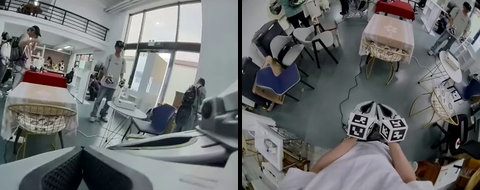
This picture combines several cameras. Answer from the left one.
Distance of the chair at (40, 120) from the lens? 0.78m
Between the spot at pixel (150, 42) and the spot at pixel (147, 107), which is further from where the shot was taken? the spot at pixel (150, 42)
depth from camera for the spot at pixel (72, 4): 4.15m
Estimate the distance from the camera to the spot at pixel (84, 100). 3.19m
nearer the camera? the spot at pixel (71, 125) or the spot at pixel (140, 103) the spot at pixel (71, 125)
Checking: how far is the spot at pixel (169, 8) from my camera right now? 3.92m
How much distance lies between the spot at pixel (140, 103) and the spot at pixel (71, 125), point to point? 2.62m
